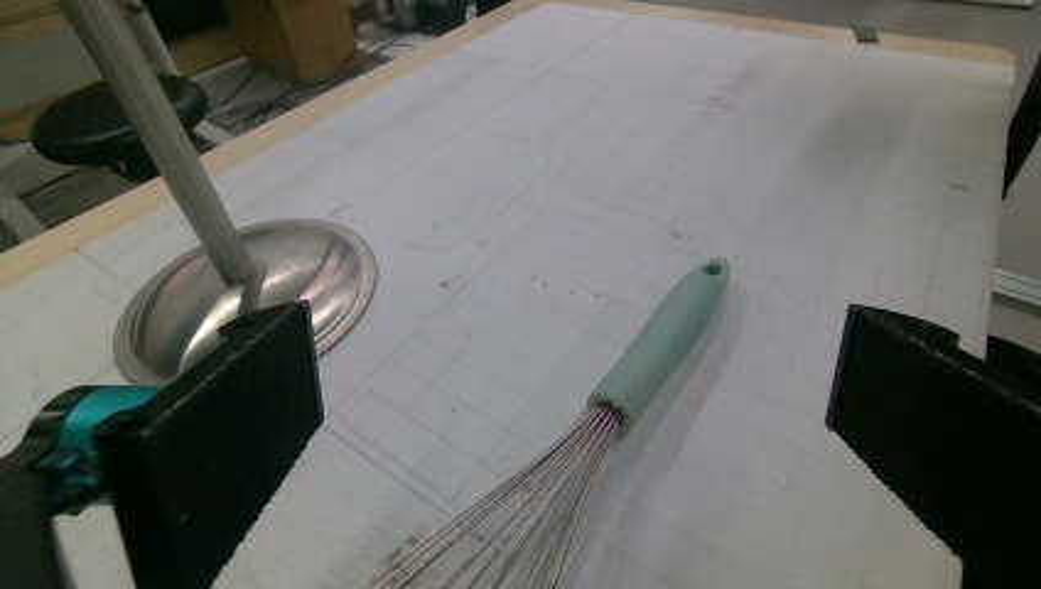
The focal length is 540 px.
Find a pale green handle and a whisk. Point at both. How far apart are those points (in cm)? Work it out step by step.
Pale green handle: at (681, 317), depth ≈ 25.6 cm
Whisk: at (499, 546), depth ≈ 20.6 cm
Offset in the image plane ≈ 12.1 cm
Depth offset = 25.6 - 20.6 = 5.0 cm
Distance = √(offset in the image plane² + depth offset²) = √(12.1² + 5.0²) = 13.1 cm
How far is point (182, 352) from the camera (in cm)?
27.8
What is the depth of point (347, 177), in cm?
41.0
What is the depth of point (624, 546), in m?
0.203
